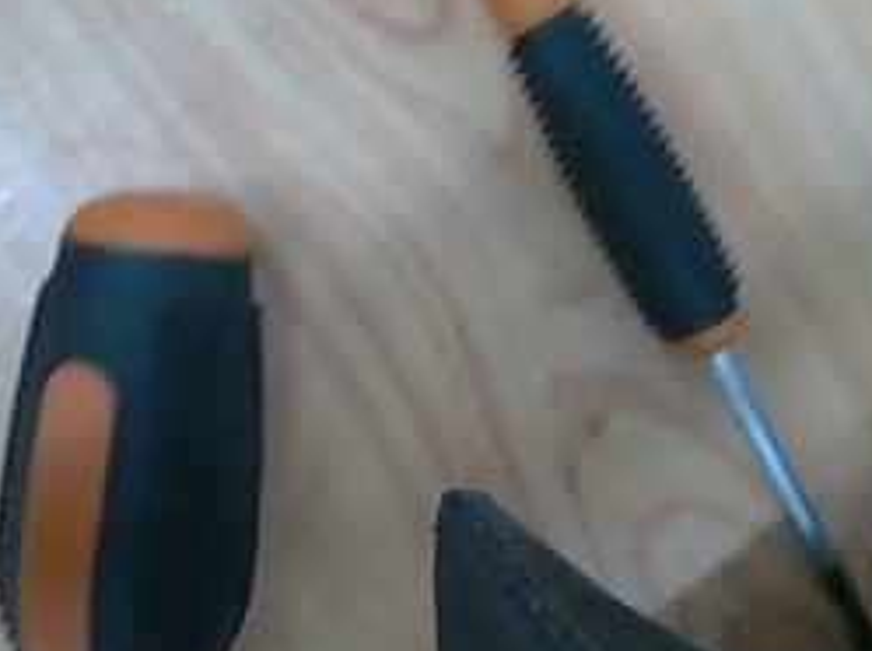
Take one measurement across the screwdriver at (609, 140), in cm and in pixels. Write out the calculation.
Physical size ~ 1.3 cm
Edge pixels: (557, 167), (657, 116)
Size in pixels = sqrt((657 - 557)**2 + (167 - 116)**2) = 112 px
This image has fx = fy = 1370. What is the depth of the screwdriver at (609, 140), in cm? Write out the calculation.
Distance = focal length * physical size / size in pixels = 1370 * 1.3 / 112 = 15.9 cm
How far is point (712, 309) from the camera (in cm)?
16.7
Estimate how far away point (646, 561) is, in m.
0.181
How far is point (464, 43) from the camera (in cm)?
17.5
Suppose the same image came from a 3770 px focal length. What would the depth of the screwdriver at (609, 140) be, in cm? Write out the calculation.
Distance = focal length * physical size / size in pixels = 3770 * 1.3 / 112 = 43.8 cm
